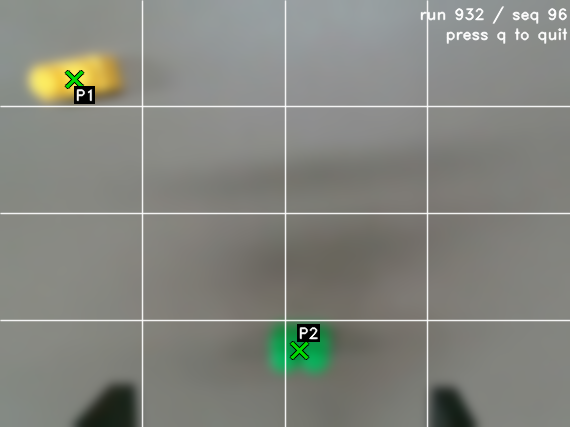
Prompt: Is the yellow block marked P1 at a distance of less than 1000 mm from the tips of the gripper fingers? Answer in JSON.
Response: {"answer": true}

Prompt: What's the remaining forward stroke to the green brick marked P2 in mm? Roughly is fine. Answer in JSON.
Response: {"answer_mm": 342}

